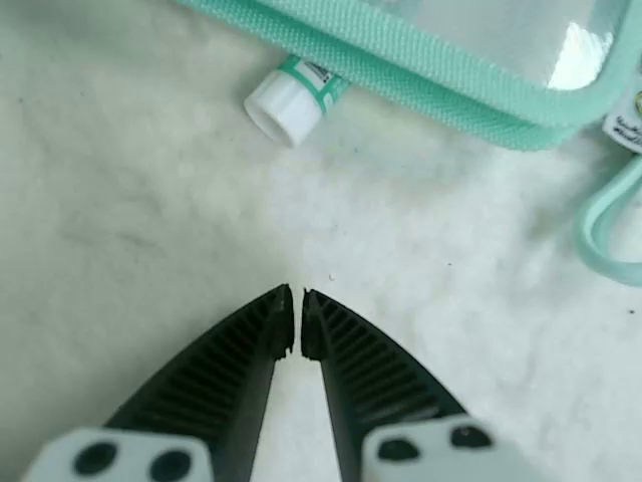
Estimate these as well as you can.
- The surface at <237, 382> vs the surface at <49, 420>, which is nearer the lens? Reply in plain English.
- Between the surface at <237, 382> and the surface at <49, 420>, the lens is nearest to the surface at <237, 382>.
- If I'm looking through this camera, how far away is the surface at <187, 267>, in m? Roughly is fine. Reply in plain English.
- Measured from the camera, the surface at <187, 267> is 0.14 m away.
- The surface at <608, 289> and the surface at <3, 260>: which of them is farther from the lens? Reply in plain English.
- Between the surface at <608, 289> and the surface at <3, 260>, the object deeper in the scene is the surface at <608, 289>.
- For this image, determine the depth of the surface at <152, 43>. Measure in m. Roughly is fine. Reply in plain English.
- Relative to the camera, the surface at <152, 43> sits at a depth of 0.15 m.
- Can you tell how far the surface at <63, 199> is from the camera, in m? Roughly is fine. Reply in plain English.
- The distance from the camera to the surface at <63, 199> comes out to 0.14 m.
